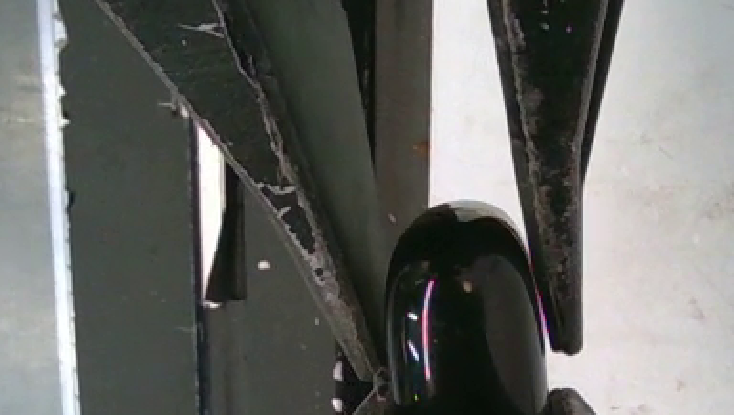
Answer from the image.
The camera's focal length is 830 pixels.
A string stretched from pixel <719, 27> to pixel <375, 6> would measure 12 centimeters.
Pixel <473, 4> sits 29 centimeters from the camera.
The vector from pixel <654, 289> to pixel <473, 4> has a length of 12 centimeters.
Seen from the camera, pixel <67, 257> lies at a depth of 36 centimeters.
The distance between the lens and pixel <654, 289> is 27 centimeters.
The distance between the lens and pixel <207, 41> is 11 centimeters.
Measured from the camera, pixel <375, 6> is 31 centimeters away.
The camera is separated from pixel <719, 27> by 26 centimeters.
